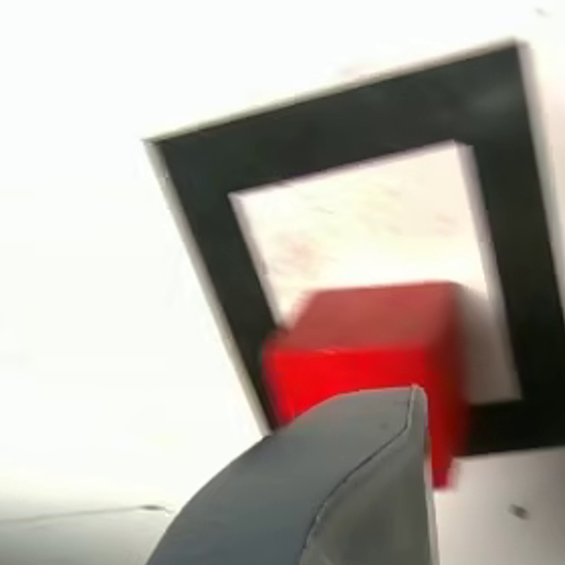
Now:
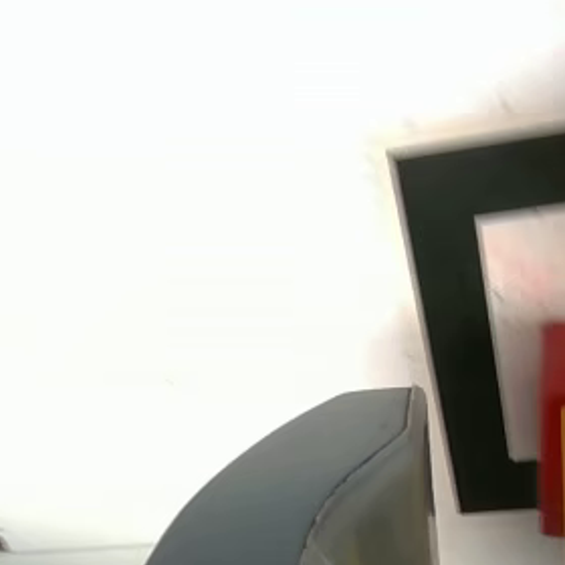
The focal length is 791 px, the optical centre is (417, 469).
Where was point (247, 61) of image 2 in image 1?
[12, 66]
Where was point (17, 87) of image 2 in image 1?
out of view
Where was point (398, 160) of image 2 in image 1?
[159, 143]
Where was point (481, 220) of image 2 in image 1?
[237, 197]
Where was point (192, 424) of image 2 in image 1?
[39, 403]
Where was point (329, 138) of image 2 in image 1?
[94, 130]
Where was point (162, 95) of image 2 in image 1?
out of view
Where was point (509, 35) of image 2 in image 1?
[222, 23]
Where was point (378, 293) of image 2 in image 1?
[167, 271]
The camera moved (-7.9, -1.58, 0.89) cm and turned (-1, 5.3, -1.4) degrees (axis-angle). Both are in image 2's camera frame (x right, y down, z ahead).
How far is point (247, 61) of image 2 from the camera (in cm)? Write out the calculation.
In image 1: (12, 66)
Lens distortion: too large to triangulate
Depth: about 17.6 cm
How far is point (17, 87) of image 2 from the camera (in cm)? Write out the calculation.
In image 1: out of view, so can't triangulate
Depth: about 18.5 cm
